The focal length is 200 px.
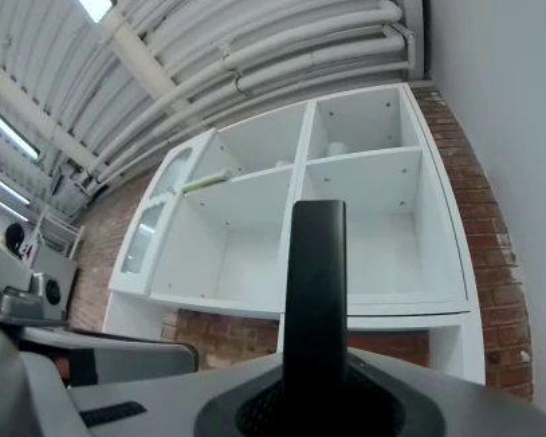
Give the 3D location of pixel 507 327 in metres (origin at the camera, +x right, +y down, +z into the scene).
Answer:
(0.608, 0.285, 0.255)

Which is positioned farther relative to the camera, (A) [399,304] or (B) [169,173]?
(B) [169,173]

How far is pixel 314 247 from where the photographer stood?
8.6 cm

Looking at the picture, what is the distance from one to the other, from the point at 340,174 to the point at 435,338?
0.414 m

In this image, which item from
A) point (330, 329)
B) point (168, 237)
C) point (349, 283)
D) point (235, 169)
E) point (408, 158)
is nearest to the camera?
point (330, 329)

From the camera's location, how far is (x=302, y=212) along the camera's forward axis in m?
0.095

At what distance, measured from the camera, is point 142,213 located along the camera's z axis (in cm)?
75.2

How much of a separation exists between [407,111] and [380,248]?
0.379m

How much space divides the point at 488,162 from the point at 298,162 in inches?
27.81

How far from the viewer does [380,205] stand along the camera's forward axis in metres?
0.506

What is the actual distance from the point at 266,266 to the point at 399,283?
411 mm

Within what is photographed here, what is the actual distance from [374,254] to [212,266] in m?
0.544

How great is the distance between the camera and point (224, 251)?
78.0cm

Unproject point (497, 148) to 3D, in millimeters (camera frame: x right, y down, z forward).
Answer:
(721, -276, 407)

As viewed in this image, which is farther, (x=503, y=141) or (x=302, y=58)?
(x=302, y=58)

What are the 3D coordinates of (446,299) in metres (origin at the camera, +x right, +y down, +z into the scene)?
(0.225, 0.106, 0.190)

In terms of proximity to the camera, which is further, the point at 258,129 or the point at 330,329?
the point at 258,129

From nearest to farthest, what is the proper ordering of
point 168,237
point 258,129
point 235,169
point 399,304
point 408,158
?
point 399,304 → point 408,158 → point 168,237 → point 258,129 → point 235,169

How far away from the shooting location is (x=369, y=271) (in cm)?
47.9

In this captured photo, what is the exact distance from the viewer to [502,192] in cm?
39.8

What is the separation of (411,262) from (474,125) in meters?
0.685

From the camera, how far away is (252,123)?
0.749m

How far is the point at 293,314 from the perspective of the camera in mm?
80
